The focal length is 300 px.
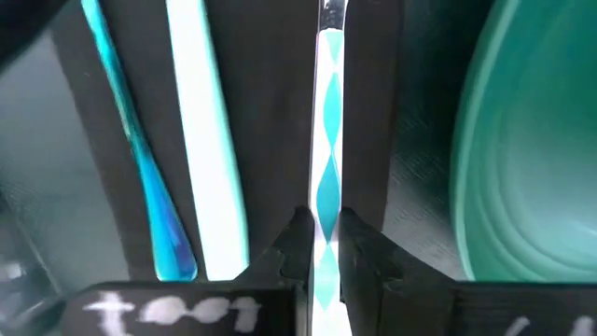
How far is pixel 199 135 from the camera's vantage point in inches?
4.63

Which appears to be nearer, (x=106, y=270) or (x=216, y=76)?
(x=216, y=76)

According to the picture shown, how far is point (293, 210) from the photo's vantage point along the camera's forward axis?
0.138 meters

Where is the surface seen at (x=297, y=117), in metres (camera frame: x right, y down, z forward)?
(-0.002, -0.022, 0.121)

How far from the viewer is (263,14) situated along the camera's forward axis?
10.6 centimetres

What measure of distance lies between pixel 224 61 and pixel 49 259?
0.131 meters

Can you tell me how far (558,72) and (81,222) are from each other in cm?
21.0

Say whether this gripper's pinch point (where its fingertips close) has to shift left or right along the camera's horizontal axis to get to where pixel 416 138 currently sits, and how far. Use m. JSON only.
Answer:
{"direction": "right", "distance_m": 0.039}

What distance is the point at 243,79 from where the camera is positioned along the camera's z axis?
115 mm

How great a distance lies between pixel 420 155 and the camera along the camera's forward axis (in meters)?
0.131

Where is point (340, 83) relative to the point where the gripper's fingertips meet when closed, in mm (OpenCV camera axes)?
(4, -51, 0)

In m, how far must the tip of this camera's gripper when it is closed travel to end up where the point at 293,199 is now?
0.030

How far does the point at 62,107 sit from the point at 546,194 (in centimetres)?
20.9

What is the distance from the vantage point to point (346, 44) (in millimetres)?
110

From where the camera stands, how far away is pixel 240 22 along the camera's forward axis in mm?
107

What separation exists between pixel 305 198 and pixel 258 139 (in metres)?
0.034

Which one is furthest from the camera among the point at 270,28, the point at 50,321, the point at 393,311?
the point at 50,321

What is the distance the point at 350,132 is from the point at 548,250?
119 mm

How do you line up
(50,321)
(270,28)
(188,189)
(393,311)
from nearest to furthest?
(393,311) → (270,28) → (188,189) → (50,321)

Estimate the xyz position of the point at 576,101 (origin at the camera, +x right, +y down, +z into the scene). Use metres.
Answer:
(0.110, -0.028, 0.119)

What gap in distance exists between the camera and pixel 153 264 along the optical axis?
5.90 inches

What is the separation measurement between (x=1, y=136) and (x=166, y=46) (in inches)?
3.09

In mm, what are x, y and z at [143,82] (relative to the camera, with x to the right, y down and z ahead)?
(-60, -34, 115)

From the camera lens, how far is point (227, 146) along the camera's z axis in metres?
0.121

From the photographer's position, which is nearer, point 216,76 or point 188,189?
point 216,76

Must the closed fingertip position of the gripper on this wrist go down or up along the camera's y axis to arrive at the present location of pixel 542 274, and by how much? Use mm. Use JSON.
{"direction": "down", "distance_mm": 34}

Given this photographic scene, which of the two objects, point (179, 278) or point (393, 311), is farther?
point (179, 278)
